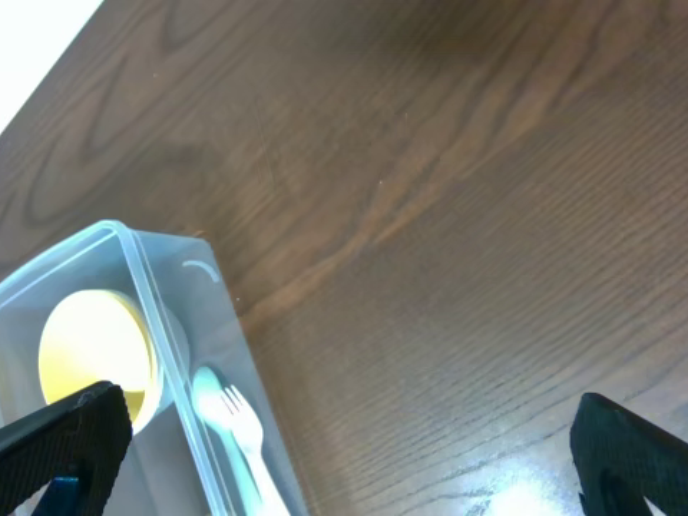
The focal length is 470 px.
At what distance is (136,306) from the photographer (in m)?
0.35

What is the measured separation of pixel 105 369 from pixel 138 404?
0.149ft

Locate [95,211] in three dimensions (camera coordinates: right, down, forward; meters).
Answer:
(-0.240, -0.045, 0.446)

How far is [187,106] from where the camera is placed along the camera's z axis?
40.0 cm

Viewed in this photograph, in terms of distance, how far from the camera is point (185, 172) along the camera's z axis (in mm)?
401

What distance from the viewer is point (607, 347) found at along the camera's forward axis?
10.85 inches

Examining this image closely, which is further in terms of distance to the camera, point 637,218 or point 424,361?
point 424,361

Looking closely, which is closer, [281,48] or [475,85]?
[475,85]

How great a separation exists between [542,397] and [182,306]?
28.6cm

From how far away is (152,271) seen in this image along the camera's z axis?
0.982ft

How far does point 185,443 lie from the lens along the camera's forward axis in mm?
404

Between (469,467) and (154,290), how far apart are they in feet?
0.78

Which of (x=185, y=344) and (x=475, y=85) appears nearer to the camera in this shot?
(x=475, y=85)

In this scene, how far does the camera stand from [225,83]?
0.38 meters

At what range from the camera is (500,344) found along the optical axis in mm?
300

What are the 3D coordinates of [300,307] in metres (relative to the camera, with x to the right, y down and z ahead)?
(-0.034, 0.038, 0.358)

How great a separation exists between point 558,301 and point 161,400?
0.958 feet

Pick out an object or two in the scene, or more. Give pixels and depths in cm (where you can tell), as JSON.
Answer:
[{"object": "bowl", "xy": [98, 360], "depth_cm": 36.1}, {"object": "container", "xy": [169, 285]}, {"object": "fork", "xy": [245, 429], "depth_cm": 37.7}]
